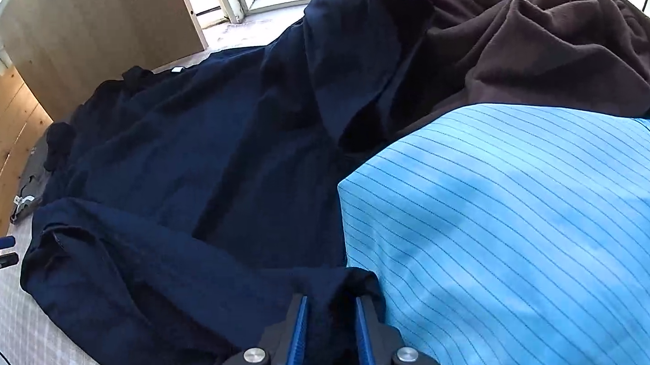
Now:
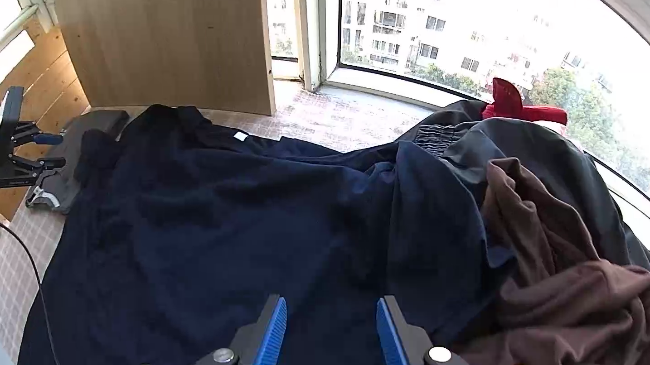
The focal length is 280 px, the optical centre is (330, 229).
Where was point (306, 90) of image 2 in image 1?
[232, 24]
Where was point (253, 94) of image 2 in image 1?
[183, 38]
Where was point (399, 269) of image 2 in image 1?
[323, 76]
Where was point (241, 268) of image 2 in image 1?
[182, 156]
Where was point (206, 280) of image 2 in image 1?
[152, 182]
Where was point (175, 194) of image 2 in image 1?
[124, 130]
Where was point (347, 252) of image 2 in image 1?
[277, 98]
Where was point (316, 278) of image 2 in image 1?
[252, 132]
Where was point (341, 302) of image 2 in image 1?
[281, 143]
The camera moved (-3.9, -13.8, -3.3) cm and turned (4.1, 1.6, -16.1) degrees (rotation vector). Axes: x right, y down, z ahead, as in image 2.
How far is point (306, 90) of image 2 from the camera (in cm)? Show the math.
Same point in image 1: (232, 24)
Lens distortion: too large to triangulate
Depth: about 44.9 cm
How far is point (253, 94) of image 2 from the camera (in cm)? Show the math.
Same point in image 1: (183, 38)
Lens distortion: too large to triangulate
Depth: about 38.6 cm
